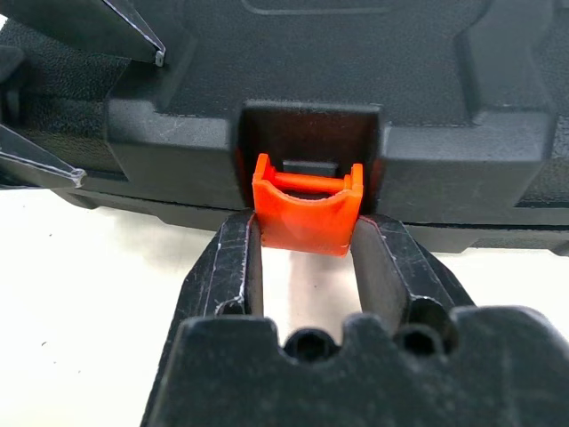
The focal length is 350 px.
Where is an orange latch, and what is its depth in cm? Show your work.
Pixel: (295, 222)
Edge pixels: (254, 200), (357, 210)
Size in pixels = sqrt((357 - 254)**2 + (210 - 200)**2) = 103 px
Physical size ~ 3.0 cm
Depth = focal length * physical size / size in pixels = 350 * 3.0 / 103 = 10.2 cm
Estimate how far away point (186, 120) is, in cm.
9.3
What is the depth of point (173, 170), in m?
0.101
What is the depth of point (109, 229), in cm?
15.0
